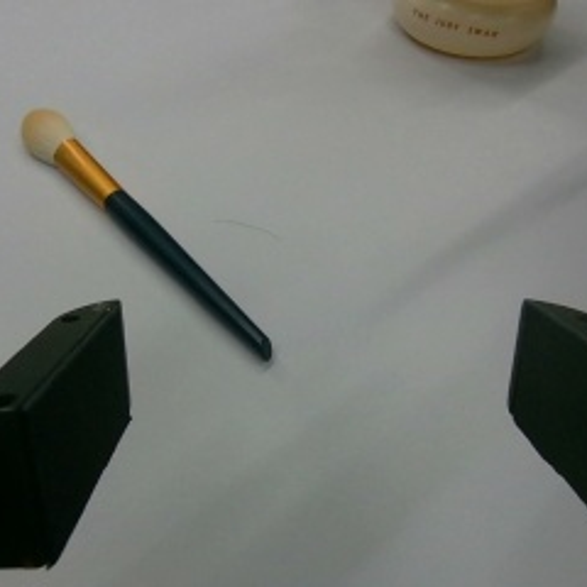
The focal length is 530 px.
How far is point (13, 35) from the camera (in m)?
0.341
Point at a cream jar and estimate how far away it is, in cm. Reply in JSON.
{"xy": [475, 23], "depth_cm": 31.0}
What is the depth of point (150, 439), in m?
0.176
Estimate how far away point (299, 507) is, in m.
0.164
